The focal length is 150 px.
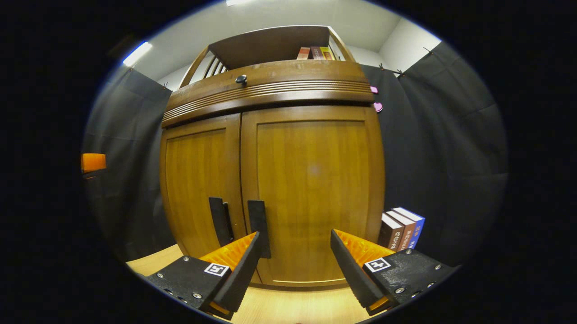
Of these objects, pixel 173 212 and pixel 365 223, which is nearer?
pixel 365 223

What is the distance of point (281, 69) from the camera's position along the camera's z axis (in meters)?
0.262

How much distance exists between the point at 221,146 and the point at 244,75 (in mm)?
185

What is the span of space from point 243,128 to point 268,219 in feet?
0.698

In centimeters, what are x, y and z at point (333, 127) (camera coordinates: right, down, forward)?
(8.1, -8.0, 25.3)

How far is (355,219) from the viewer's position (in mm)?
245

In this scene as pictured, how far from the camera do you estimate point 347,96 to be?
243mm

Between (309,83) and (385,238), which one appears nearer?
(309,83)

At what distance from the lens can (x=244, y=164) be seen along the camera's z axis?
0.271 meters

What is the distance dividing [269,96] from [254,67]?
12.9 centimetres

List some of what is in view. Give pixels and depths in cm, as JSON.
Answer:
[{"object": "round knob", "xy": [241, 78], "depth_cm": 24.7}]

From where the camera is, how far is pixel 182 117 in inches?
10.76

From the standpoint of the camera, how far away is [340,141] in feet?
0.824

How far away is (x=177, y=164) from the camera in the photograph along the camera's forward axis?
28.9cm

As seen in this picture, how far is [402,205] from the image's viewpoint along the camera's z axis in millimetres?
655

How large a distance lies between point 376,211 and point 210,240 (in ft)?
1.304

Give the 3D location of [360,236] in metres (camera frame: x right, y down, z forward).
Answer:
(0.147, 0.170, 0.242)

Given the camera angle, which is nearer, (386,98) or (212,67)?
(212,67)
